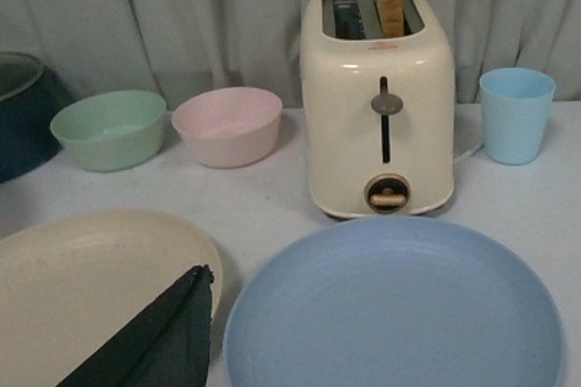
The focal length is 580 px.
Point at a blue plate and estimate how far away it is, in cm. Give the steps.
Position in the image: (390, 342)
Endpoints: (224, 348), (562, 348)
Size in pixels = 562 - 224 = 338 px
Actual size ≈ 22.3 cm
Depth = focal length · actual size / size in pixels = 580 · 22.3 / 338 = 38.3 cm
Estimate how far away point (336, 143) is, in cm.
47.9
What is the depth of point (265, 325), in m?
0.41
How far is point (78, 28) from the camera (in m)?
0.63
